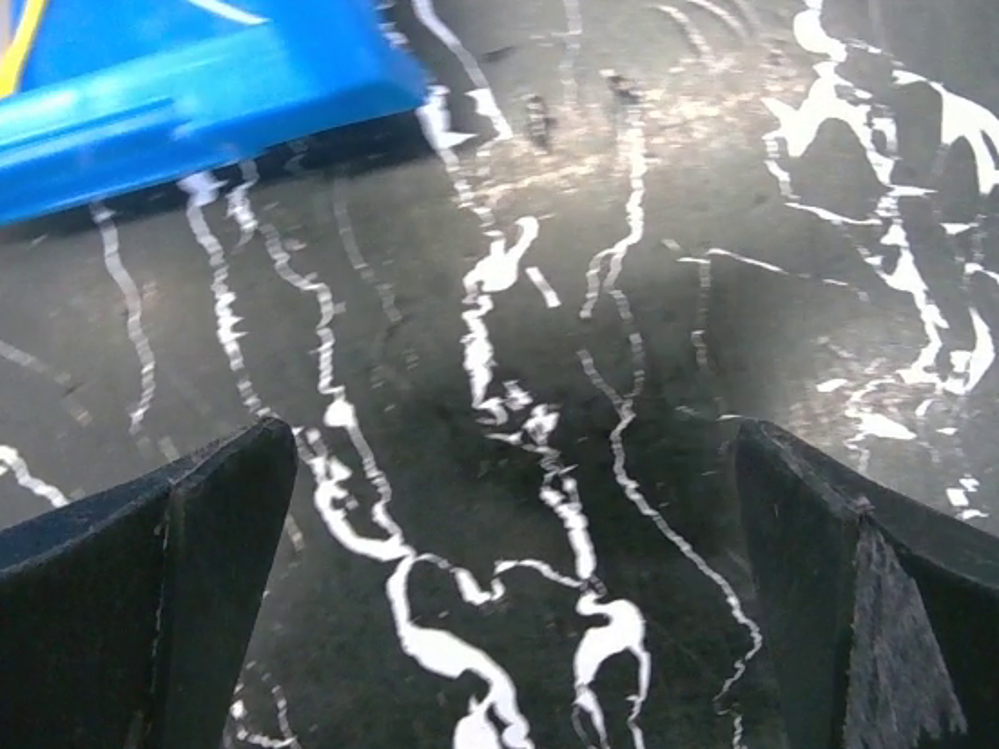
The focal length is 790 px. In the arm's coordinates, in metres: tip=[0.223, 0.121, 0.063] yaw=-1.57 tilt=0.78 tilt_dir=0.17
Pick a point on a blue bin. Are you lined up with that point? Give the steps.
Blue bin: pixel (167, 87)
Where the gripper would land if lowered vertically: (549, 393)
Gap right in the picture ≈ -0.062 m
Gap up in the picture ≈ 0.065 m
Picture right, in the arm's axes = (cos(yaw), sin(yaw)) = (cos(-1.57), sin(-1.57)) = (0.001, -1.000)
Picture up, in the arm's axes = (-sin(yaw), cos(yaw)) = (1.000, 0.001)
Move = gap right × picture right + gap up × picture up = -0.062 × (0.001, -1.000) + 0.065 × (1.000, 0.001) = (0.065, 0.062) m
New position = tip + move = (0.223, 0.121) + (0.065, 0.062) = (0.288, 0.183) m
Length of the move = √(0.065² + 0.062²) = 0.090 m
Lined up (within 0.02 m)? 0.090 ≥ 0.02, so no
